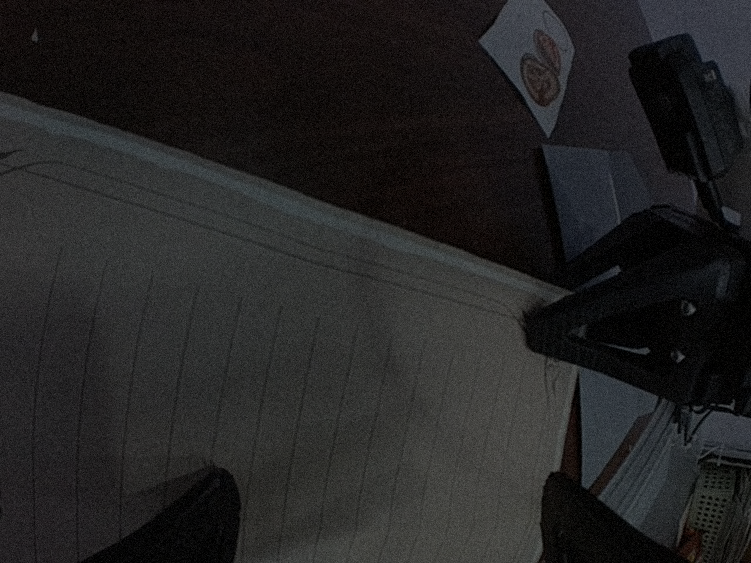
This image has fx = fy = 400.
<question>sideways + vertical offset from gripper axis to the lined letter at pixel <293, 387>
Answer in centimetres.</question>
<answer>left 2.7 cm, up 1.9 cm</answer>
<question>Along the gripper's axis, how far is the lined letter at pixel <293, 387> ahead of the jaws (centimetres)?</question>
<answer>approx. 2.2 cm</answer>
